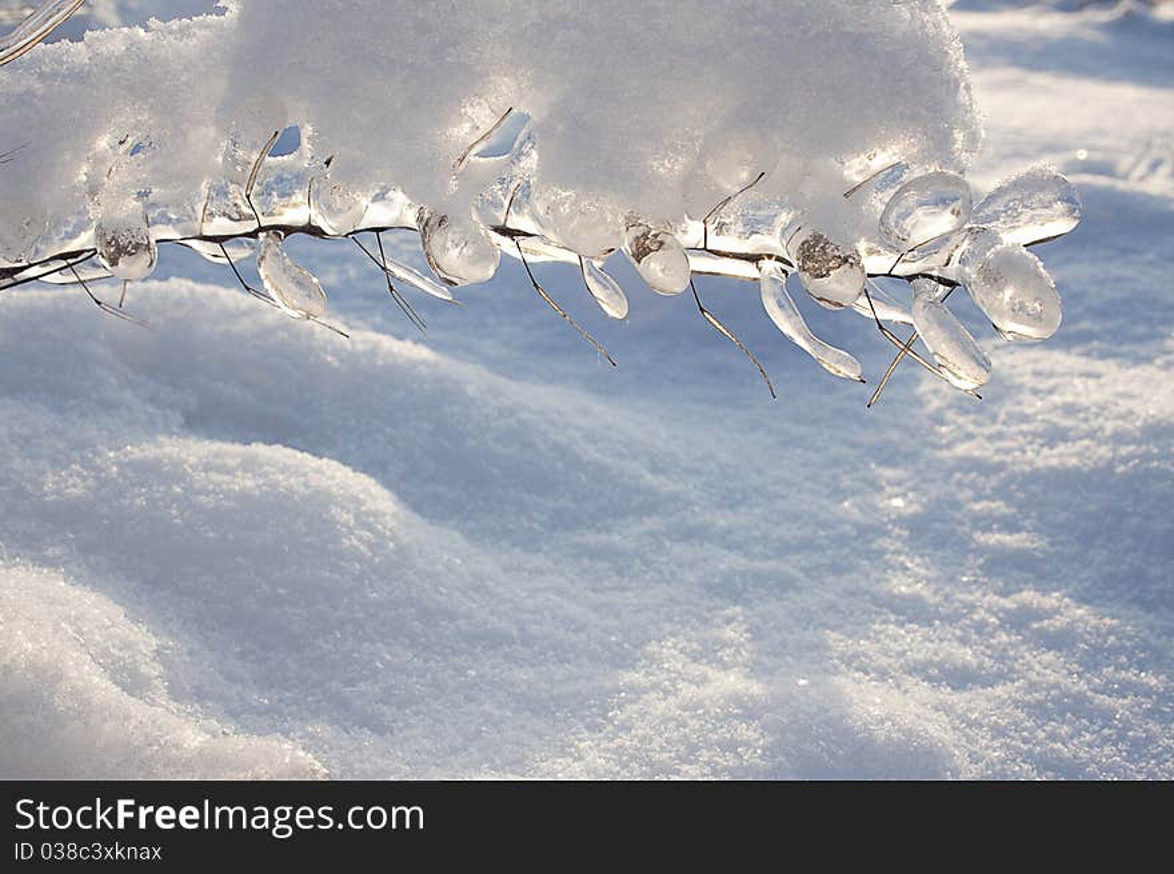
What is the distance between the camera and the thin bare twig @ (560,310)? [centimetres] 33.6 centimetres
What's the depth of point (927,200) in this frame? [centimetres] 28.2 centimetres
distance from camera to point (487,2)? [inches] 12.1 inches
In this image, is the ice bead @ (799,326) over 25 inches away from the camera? No
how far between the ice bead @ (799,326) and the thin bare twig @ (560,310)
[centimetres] 6.4 centimetres
